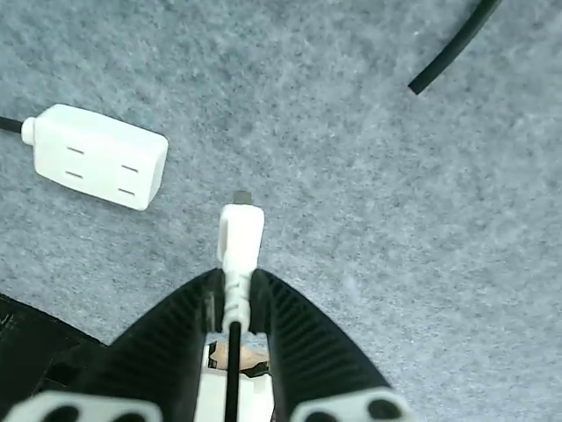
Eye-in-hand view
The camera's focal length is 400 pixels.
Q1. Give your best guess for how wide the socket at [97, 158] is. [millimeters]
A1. 34 millimeters.

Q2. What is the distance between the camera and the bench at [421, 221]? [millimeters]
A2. 197 millimeters.

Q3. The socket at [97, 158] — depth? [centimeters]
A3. 16.5 centimeters.

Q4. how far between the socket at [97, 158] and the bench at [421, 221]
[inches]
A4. 6.0 inches.

